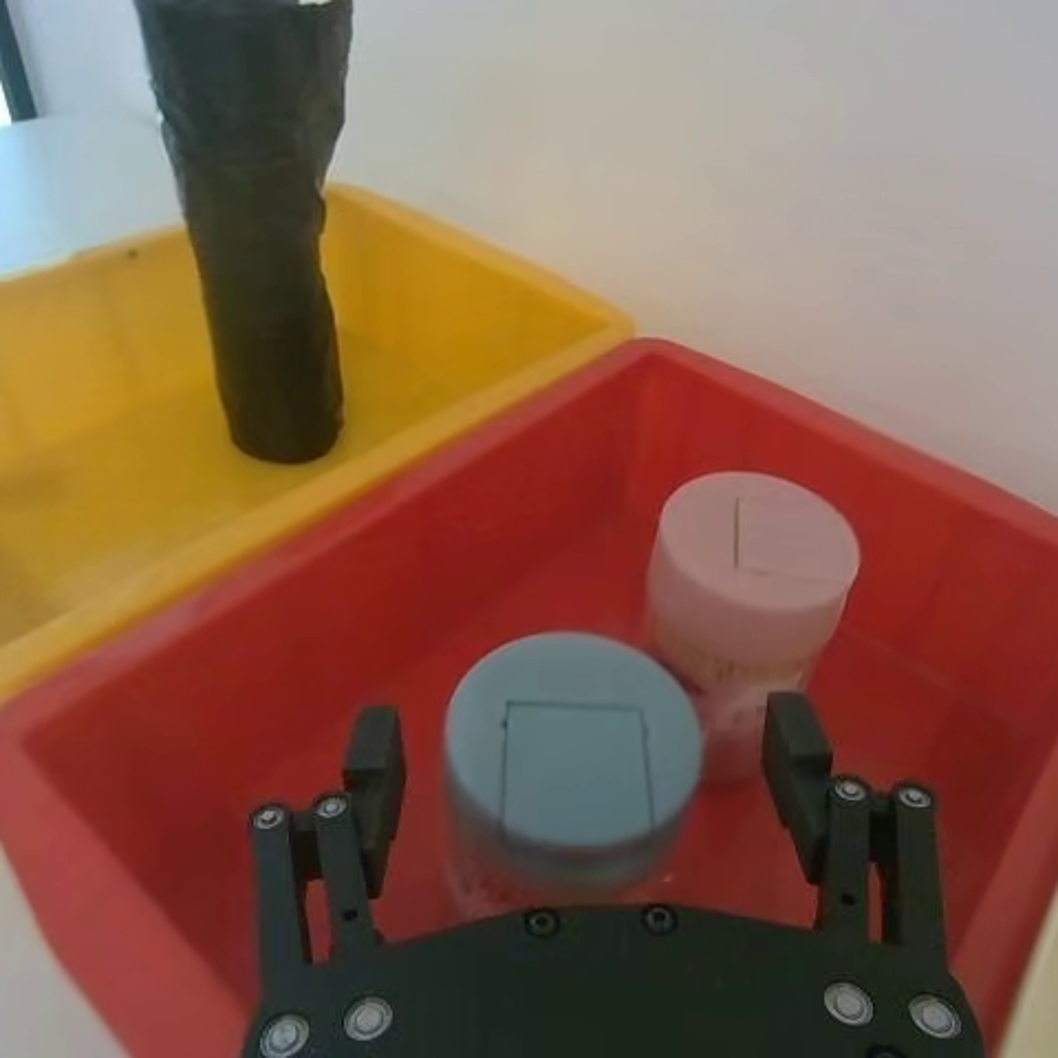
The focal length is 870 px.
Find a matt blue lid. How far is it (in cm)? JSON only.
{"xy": [571, 761], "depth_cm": 16.2}
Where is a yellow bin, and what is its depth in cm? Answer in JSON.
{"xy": [14, 422], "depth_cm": 32.9}
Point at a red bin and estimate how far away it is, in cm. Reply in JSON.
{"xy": [168, 730], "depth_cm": 20.5}
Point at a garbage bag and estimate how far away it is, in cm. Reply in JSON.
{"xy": [263, 219], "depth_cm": 27.8}
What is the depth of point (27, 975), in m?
0.204
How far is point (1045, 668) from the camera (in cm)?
25.6
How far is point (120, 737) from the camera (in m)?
0.193
